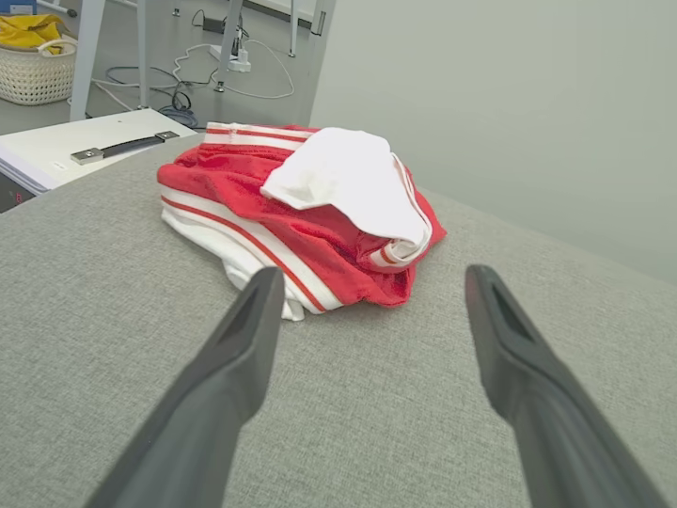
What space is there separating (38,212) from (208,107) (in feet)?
4.161

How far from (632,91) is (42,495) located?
2.279ft

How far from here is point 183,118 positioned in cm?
136.4

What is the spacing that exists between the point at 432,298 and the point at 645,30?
48.2 cm

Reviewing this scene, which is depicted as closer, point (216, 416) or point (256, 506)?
point (216, 416)

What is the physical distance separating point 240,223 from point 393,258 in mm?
99

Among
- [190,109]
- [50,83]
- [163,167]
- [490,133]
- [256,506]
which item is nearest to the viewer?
[256,506]

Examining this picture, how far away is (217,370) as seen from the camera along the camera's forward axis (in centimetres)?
7.6

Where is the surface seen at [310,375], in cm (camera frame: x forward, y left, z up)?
(24.2, 1.5, -6.4)

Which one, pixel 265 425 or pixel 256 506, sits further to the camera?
pixel 265 425

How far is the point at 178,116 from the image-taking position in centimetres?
136.1

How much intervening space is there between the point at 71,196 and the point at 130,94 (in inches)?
47.37

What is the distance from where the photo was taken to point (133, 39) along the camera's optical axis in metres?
1.859

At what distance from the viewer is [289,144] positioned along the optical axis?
32.5cm

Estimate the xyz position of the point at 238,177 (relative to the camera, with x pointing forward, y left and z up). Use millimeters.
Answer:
(293, 63, 49)

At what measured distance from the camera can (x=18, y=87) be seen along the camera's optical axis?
3.722 feet

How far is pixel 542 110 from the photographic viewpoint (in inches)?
24.28

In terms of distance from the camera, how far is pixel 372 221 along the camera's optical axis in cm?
26.5

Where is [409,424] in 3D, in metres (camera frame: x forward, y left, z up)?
(0.231, -0.036, -0.086)

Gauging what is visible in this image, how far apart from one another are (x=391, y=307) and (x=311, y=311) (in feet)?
0.159

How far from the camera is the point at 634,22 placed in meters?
0.531

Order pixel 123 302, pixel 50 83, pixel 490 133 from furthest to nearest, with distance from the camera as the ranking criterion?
pixel 50 83 > pixel 490 133 > pixel 123 302

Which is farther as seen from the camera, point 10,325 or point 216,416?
point 10,325
